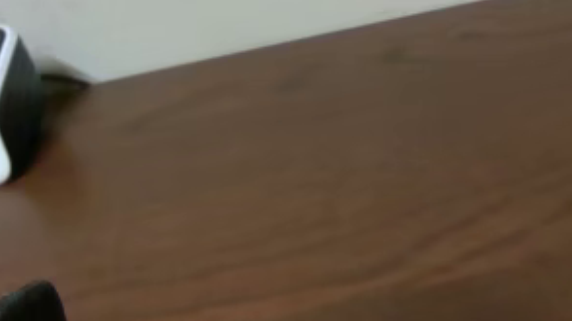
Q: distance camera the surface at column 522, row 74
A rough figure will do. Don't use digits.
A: forty-six centimetres
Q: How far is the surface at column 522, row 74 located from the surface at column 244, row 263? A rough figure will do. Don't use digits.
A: twenty-six centimetres
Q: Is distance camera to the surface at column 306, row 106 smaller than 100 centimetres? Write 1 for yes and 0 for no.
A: 1
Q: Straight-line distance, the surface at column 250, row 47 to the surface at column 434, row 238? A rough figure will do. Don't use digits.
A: thirty-three centimetres
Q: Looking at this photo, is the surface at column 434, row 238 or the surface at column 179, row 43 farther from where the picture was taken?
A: the surface at column 179, row 43
